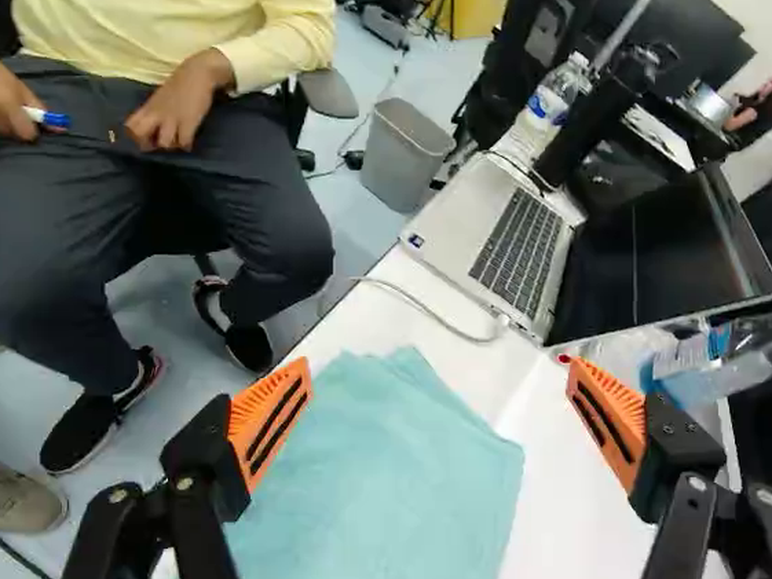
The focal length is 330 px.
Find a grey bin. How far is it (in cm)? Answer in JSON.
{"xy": [408, 147], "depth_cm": 131.8}
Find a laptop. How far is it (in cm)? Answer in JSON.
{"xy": [676, 255], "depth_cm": 37.7}
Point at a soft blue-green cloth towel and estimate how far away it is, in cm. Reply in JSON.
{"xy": [383, 509], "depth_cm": 22.5}
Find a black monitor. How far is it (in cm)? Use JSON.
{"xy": [683, 18], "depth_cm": 125.8}
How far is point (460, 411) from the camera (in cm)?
30.3
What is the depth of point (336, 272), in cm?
126.7
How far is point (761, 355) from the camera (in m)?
0.360
